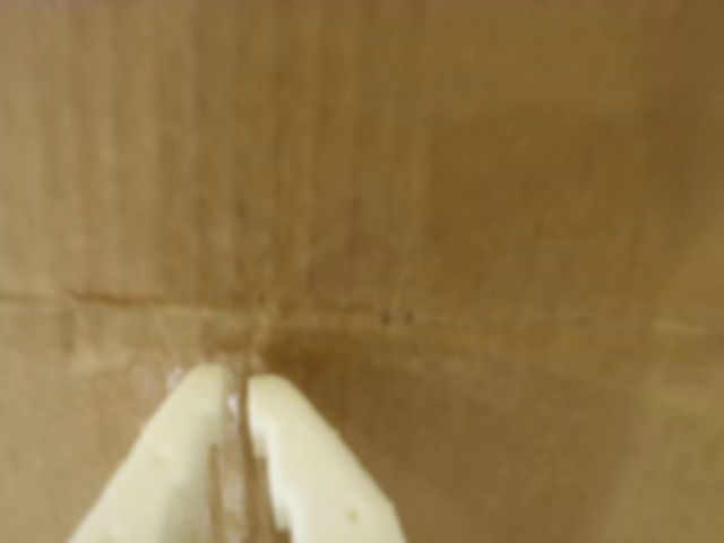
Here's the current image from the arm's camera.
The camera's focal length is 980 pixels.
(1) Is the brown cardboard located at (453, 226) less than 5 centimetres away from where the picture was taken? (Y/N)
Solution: N
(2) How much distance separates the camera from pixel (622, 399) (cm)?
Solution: around 9.7 centimetres
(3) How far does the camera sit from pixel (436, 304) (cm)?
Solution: around 9.2 centimetres
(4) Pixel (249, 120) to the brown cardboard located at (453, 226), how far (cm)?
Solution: around 2.1 centimetres
